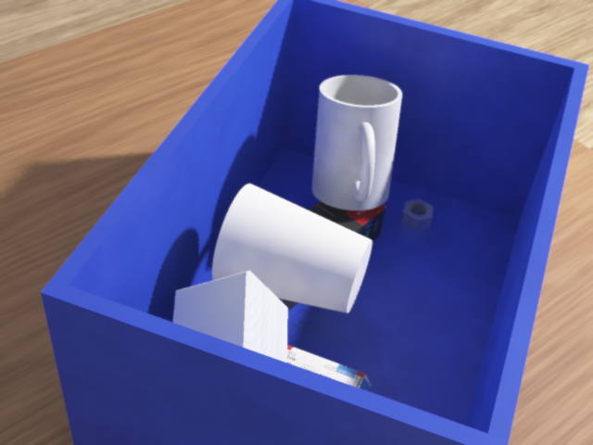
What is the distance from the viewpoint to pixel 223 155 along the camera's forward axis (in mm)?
657

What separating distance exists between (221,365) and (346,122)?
0.28 m

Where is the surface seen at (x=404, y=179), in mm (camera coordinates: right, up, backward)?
(104, 41, -797)

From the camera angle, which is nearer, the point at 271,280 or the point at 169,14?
the point at 271,280

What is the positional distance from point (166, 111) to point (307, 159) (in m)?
0.16

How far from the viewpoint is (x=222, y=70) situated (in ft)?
2.04

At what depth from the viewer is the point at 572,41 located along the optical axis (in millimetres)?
2217

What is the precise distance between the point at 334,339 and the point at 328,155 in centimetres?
15.0

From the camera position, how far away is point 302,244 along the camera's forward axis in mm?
586

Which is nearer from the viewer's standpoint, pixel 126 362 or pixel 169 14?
pixel 126 362

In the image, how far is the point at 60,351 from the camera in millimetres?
493

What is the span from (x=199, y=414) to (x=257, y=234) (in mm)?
150

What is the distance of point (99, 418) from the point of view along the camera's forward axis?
53.0cm

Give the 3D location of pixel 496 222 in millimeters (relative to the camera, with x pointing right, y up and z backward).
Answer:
(185, 0, -772)

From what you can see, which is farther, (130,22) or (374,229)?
(130,22)

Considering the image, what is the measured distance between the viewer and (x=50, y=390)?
0.61 metres

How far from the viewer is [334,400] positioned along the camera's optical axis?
425 mm
